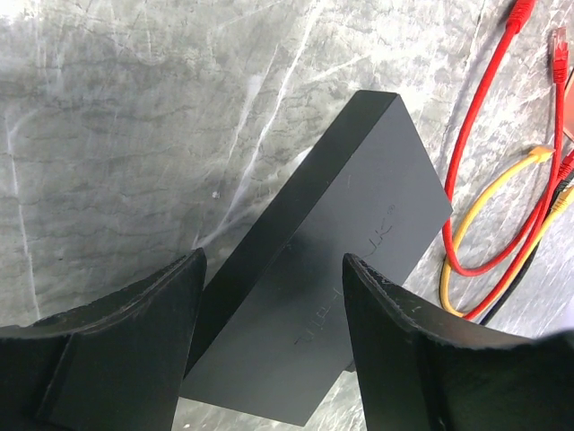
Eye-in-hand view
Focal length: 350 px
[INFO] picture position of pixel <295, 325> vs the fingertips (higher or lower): lower
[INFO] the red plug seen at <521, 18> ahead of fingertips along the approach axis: 15.2 centimetres
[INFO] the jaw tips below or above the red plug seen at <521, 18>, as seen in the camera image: below
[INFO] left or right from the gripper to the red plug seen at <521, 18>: right
